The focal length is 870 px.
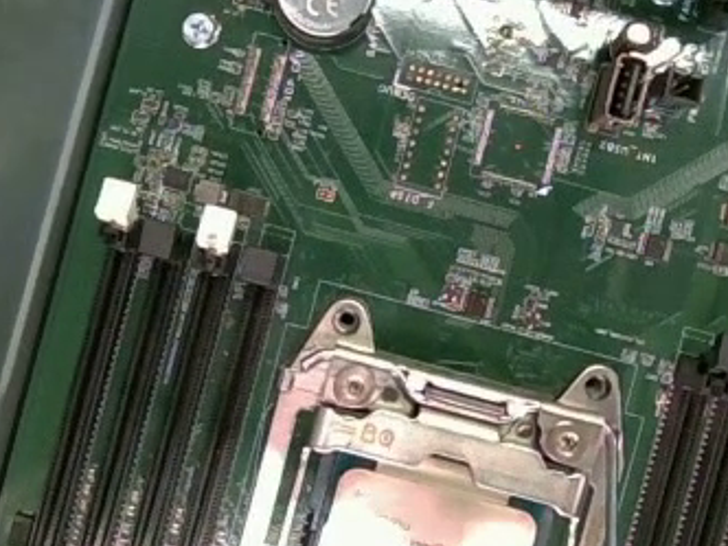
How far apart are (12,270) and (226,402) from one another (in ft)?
0.166

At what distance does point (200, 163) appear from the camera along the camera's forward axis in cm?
18.7

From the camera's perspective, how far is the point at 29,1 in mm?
147

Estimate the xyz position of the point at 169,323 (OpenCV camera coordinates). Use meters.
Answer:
(-0.041, 0.011, 0.184)

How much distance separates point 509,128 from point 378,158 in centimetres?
2.9

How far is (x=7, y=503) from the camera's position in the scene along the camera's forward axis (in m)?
0.188

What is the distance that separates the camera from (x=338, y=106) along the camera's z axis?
0.187m

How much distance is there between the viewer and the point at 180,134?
187 mm

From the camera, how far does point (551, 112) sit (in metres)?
0.187

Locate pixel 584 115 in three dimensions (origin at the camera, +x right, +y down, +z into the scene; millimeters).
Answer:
(48, -34, 187)

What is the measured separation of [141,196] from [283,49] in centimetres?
4.4

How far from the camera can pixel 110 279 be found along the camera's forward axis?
18.3 cm

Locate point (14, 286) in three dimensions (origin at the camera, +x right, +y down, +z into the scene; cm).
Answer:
(-7.0, 0.3, 17.4)

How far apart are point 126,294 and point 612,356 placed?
0.344ft

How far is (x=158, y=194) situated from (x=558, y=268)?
0.287 ft

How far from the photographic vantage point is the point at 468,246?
0.615 feet

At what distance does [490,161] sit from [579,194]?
0.068ft

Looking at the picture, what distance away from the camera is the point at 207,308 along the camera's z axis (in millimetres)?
184
